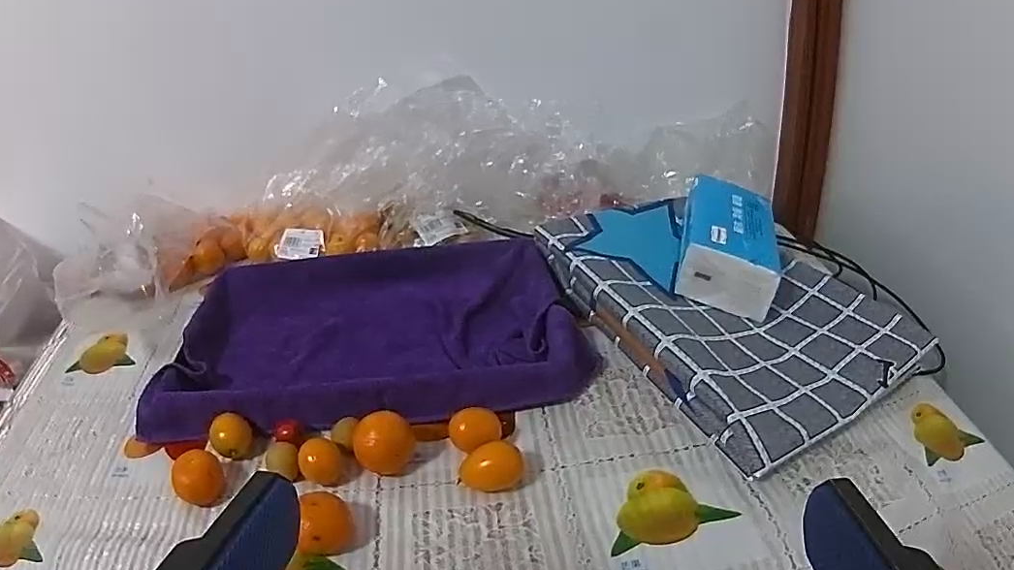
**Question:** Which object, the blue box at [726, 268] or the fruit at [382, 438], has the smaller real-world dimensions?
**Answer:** The fruit

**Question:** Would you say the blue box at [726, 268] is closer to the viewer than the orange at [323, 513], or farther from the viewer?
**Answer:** Farther

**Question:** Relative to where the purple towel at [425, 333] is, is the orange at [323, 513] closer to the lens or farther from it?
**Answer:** Closer

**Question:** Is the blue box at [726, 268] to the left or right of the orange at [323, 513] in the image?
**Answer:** Right

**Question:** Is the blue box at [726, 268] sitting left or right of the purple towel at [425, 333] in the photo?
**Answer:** Right

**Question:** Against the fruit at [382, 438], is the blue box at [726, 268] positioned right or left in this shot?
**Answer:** Right

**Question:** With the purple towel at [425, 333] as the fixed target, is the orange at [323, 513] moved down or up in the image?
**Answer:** Up

